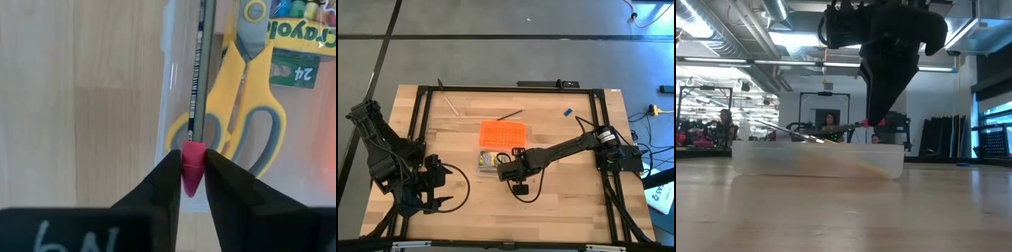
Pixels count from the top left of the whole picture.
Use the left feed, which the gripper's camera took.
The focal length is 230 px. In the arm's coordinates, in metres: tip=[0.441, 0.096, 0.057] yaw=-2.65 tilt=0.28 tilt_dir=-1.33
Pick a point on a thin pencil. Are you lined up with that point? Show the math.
Thin pencil: pixel (201, 70)
Going straight down, the gripper lands at: (191, 165)
Gap right in the image ≈ 0.003 m
Gap up in the image ≈ 0.044 m
Image right, in the arm's axes = (cos(yaw), sin(yaw)) = (cos(-2.65), sin(-2.65)) = (-0.882, -0.472)
Image up, in the arm's axes = (-sin(yaw), cos(yaw)) = (0.472, -0.882)
Move = gap right × image right + gap up × image up = 0.003 × (-0.882, -0.472) + 0.044 × (0.472, -0.882) = (0.018, -0.040) m
Target = tip + move = (0.441, 0.096) + (0.018, -0.040) = (0.459, 0.056) m
Length of the move = √(0.018² + (-0.040)²) = 0.044 m
Lined up (within 0.02 m)? 0.044 ≥ 0.02, so no
